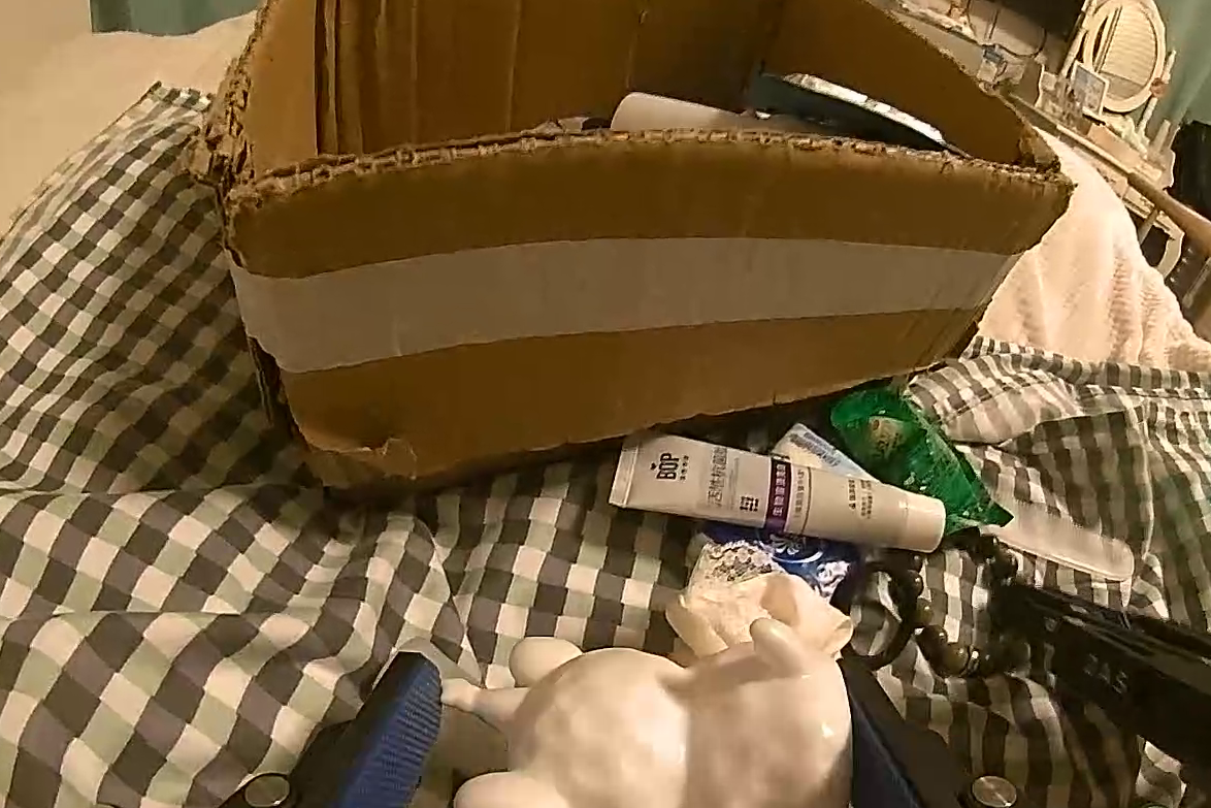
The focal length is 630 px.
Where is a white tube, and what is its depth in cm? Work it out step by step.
Position in the image: (673, 476)
Opposite edges: (773, 531), (786, 460)
Size in the image = sqrt((786 - 773)**2 + (531 - 460)**2) = 72 px
Physical size ~ 2.5 cm
Depth = focal length * physical size / size in the image = 630 * 2.5 / 72 = 21.9 cm
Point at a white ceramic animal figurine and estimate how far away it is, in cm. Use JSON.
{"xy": [701, 783], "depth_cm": 9.4}
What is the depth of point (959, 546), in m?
0.24
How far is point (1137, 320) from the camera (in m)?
0.40
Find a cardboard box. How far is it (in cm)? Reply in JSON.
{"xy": [460, 289], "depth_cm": 12.9}
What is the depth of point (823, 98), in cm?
15.5
